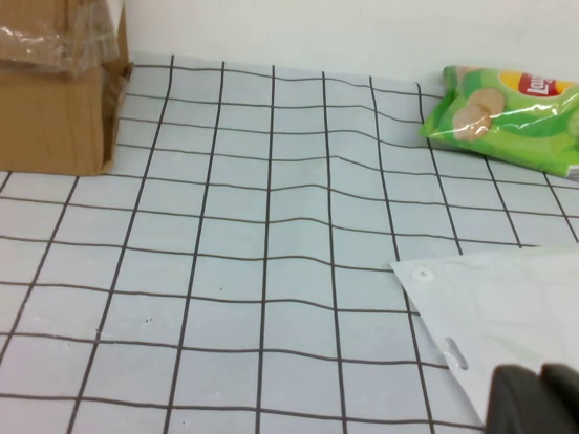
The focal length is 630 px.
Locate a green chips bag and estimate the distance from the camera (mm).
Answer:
(531, 117), 509 mm

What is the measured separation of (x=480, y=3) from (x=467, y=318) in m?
0.287

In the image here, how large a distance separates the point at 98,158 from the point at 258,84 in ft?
0.590

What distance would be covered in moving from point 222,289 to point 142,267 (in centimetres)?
5.0

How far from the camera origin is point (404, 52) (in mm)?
570

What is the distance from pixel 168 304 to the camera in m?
0.360

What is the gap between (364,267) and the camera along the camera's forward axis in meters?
0.410

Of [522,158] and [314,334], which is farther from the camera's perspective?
[522,158]

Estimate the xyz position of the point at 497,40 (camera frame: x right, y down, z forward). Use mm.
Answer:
(181, -153, 566)

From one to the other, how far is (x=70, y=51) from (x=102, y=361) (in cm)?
17.2

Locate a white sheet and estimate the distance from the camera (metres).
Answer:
(536, 311), 0.407 metres

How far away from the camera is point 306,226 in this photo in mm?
430

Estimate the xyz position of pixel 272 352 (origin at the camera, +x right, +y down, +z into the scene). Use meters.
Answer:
(-0.010, 0.075, 0.348)

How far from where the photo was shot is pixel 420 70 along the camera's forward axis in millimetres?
582

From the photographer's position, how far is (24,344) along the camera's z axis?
0.326 m

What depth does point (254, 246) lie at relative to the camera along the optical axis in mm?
407

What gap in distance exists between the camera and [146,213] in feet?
1.352
